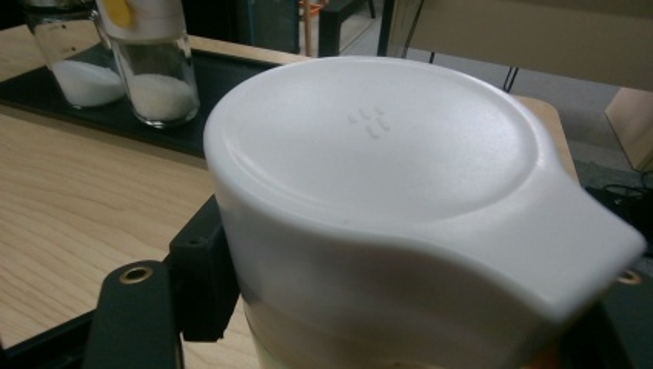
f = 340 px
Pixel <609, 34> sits 1.17 m from the camera.
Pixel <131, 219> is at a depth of 0.24 m.
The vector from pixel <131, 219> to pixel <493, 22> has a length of 1.45 m.
